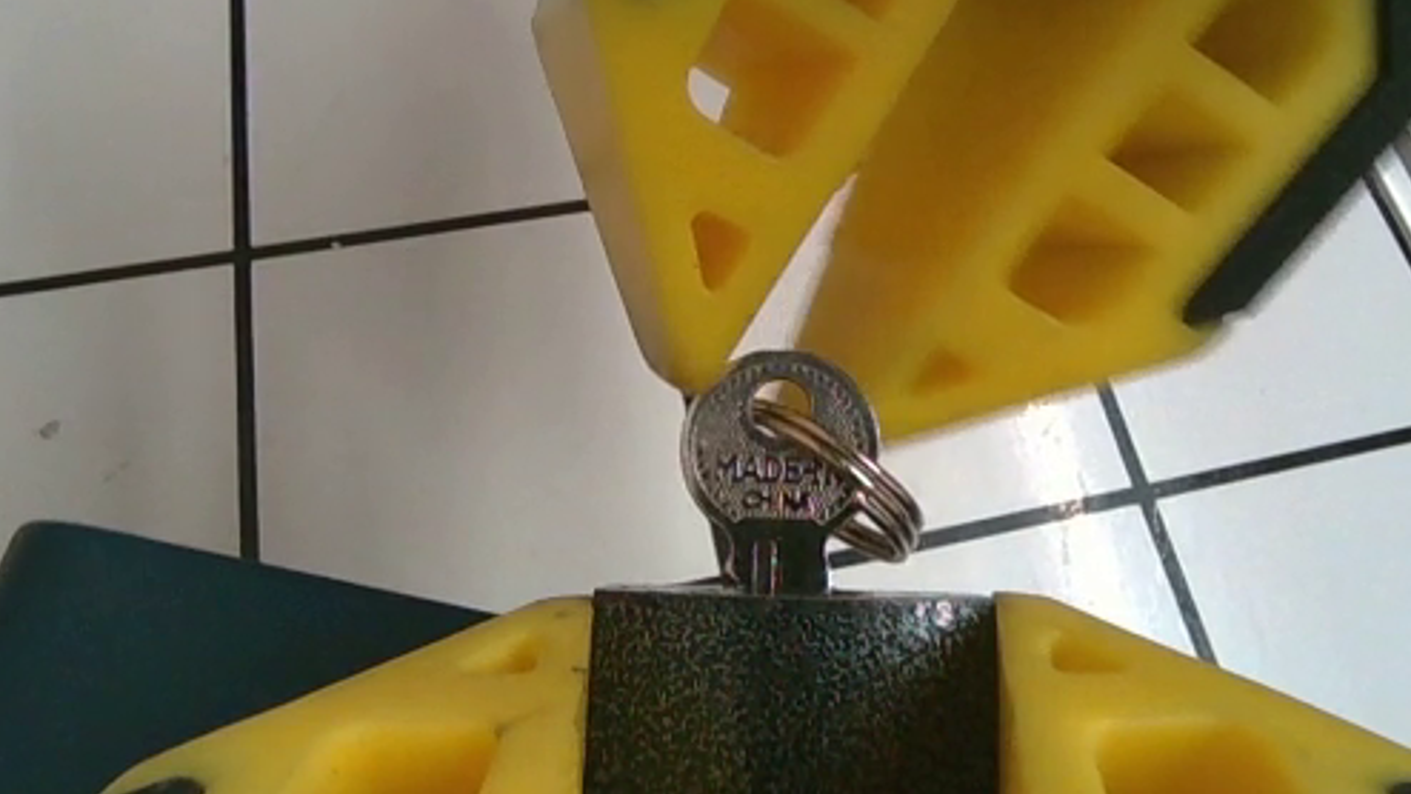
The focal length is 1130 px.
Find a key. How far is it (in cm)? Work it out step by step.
Location: (781, 449)
Edges: (685, 440), (854, 499)
Apparent size = sqrt((854 - 685)^2 + (499 - 440)^2) = 179 px
Real size: about 1.5 cm
Depth = focal length * real size / apparent size = 1130 * 1.5 / 179 = 9.5 cm
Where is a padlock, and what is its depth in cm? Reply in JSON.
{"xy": [789, 772], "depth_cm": 8.0}
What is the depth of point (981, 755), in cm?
7.0
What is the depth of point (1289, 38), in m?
0.093
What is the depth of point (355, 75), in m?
0.300
